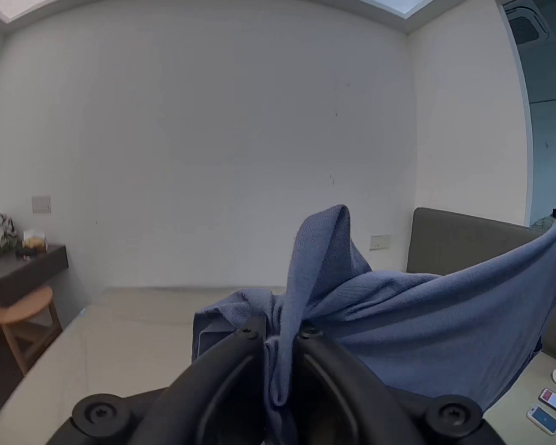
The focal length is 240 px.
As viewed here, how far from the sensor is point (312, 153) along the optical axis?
52.44 inches

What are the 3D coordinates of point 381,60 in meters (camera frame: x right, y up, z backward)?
(0.723, 1.117, -1.330)

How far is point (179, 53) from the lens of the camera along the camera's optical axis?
1.058m

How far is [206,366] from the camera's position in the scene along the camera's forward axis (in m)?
0.068

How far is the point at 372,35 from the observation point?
1285 mm

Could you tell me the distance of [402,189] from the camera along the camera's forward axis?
1.514 metres

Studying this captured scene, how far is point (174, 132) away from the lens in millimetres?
1144

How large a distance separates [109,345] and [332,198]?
135.6cm

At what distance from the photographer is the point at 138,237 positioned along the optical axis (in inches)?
47.13

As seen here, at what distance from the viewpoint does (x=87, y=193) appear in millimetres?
1086

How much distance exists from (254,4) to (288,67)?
504 mm

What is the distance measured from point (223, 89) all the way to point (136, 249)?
100.6cm

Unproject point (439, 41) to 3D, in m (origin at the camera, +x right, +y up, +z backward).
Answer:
(1.104, 1.215, -1.077)

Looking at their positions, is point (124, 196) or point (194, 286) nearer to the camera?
point (124, 196)

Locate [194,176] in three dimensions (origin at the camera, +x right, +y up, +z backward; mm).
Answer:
(-442, 239, -1210)

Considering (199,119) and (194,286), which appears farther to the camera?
(194,286)

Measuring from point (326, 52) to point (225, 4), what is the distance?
0.702m

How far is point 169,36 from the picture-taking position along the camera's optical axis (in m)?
1.020

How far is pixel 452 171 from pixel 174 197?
1629 millimetres

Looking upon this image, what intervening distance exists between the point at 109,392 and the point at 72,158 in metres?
1.225

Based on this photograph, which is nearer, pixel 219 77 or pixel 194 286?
pixel 219 77
